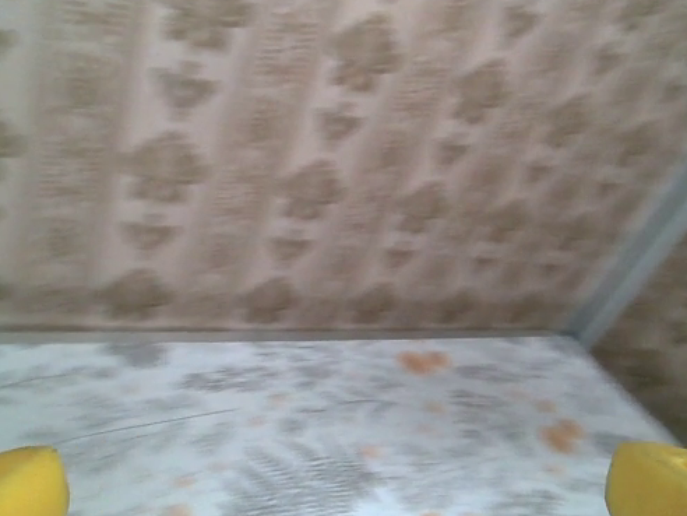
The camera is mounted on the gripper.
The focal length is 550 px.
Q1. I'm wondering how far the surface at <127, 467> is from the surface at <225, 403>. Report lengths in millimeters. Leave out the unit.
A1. 106

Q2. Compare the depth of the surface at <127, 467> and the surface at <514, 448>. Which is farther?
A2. surface at <514, 448>

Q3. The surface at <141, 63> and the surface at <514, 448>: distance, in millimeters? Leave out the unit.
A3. 512

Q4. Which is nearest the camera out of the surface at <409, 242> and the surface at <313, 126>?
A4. surface at <313, 126>

